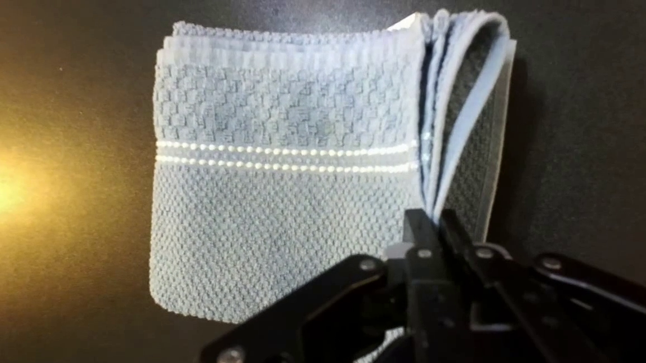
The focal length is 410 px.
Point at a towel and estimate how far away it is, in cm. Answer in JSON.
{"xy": [328, 131], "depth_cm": 21.7}
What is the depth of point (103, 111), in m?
0.313
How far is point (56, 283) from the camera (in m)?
0.337
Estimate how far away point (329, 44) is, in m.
0.213
